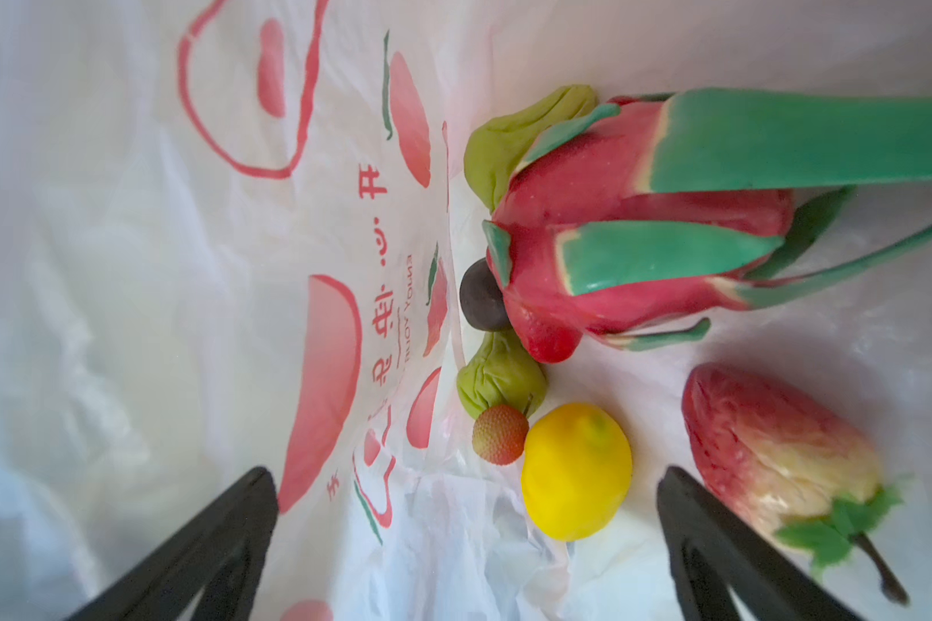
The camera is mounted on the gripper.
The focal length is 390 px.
What about the yellow-green fruit @ (578, 464), within 90 millimetres of the jaw tips? Answer yes or no. No
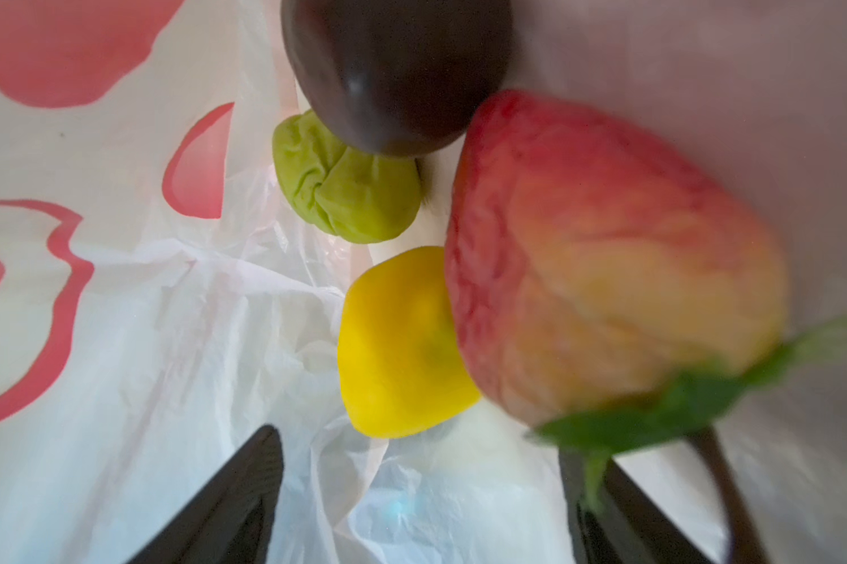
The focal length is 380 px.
What about the green fruit @ (357, 193), within 200 millimetres of the jaw tips? Answer yes or no. Yes
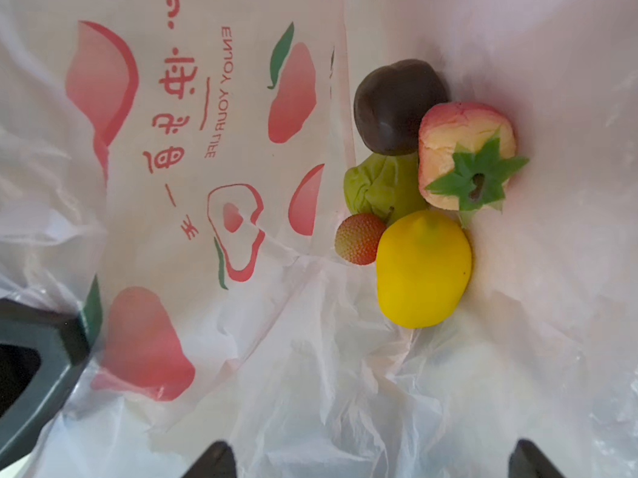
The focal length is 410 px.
What about the wrinkled green fruit @ (380, 185), within 400 millimetres of the jaw tips? Answer yes or no. Yes
